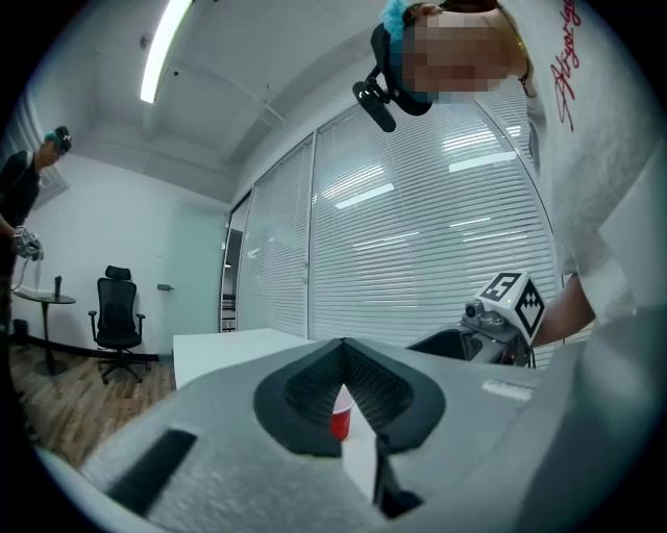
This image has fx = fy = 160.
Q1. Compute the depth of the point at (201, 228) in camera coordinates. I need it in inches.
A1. 76.9 inches

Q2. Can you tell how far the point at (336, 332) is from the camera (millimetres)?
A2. 737 millimetres

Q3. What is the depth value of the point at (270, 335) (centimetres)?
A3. 85.1 centimetres

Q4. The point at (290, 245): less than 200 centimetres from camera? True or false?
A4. true

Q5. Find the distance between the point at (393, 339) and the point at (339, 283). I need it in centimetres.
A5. 36.2 centimetres

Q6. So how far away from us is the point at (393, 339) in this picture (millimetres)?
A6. 579 millimetres

